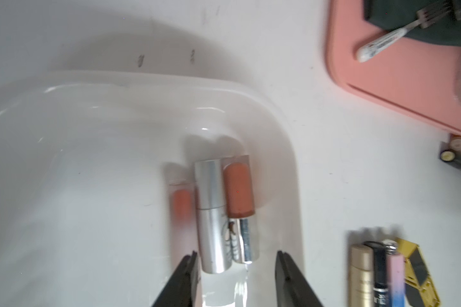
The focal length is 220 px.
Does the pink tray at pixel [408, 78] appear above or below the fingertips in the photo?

The pink tray at pixel [408, 78] appears above the fingertips in the photo.

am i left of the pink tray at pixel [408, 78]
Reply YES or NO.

YES

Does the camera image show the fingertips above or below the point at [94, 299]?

The fingertips appear above the point at [94, 299] in the camera image.

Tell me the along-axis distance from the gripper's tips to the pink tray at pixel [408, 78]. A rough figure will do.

9 inches ahead.

